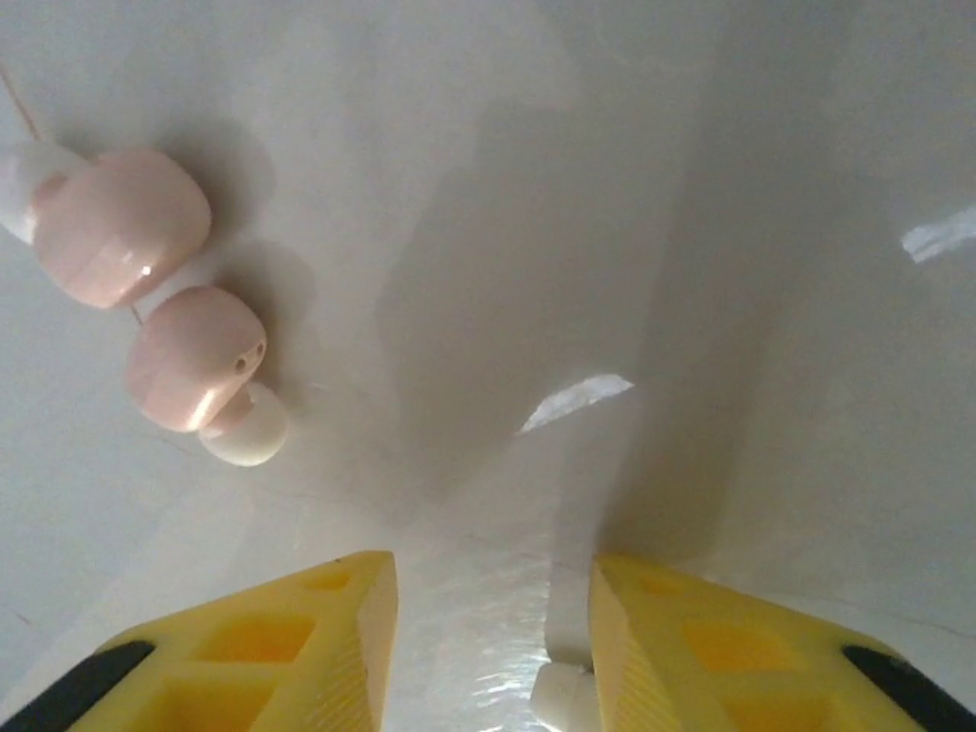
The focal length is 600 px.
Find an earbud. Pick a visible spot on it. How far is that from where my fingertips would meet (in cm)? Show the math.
Where the fingertips would meet: pixel (493, 580), depth ≈ 9.4 cm
Earbud: pixel (113, 221), depth ≈ 6.6 cm
Ahead = object depth − fingertip depth = 6.6 − 9.4 = -2.8 cm
Right of the fingertips ≈ -4.3 cm
Down from the fingertips ≈ -5.0 cm
Distance = √(ahead² + right² + down²) = √((-2.8)² + (-4.3)² + (-5.0)²) = 7.2 cm
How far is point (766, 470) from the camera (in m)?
0.08
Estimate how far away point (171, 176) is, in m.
0.07
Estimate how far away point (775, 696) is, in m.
0.06
